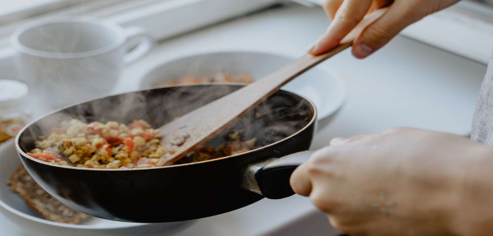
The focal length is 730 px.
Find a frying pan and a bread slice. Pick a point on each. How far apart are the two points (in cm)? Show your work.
Frying pan: pixel (178, 179), depth: about 51.5 cm
Bread slice: pixel (42, 199), depth: about 61.7 cm
Gap across the image: about 12.7 cm
Depth gap = 61.7 - 51.5 = 10.2 cm
Total distance = sqrt(gap across the image^2 + depth gap^2) = sqrt(12.7^2 + 10.2^2) = 16.3 cm
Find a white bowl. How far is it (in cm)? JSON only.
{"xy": [258, 68], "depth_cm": 82.1}
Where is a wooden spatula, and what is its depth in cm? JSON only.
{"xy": [240, 101], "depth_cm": 62.3}
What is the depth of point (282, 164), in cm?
48.7
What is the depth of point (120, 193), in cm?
52.2
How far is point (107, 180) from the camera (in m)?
0.518
